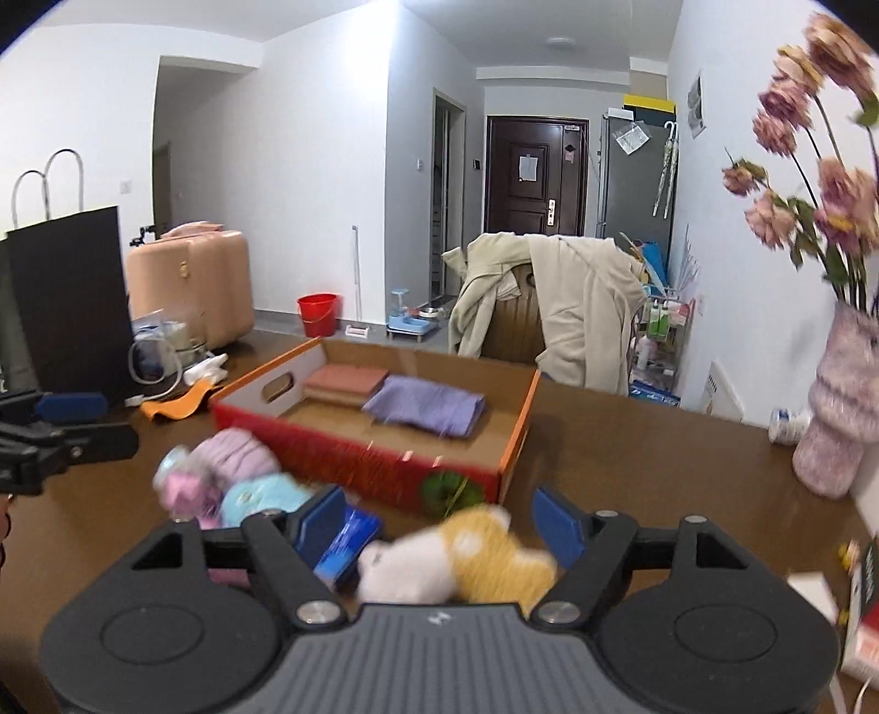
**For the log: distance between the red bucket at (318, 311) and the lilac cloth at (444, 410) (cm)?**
Approximately 274.1 centimetres.

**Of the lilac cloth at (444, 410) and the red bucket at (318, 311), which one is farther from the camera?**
The red bucket is more distant.

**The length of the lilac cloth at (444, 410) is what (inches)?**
close to 5.1 inches

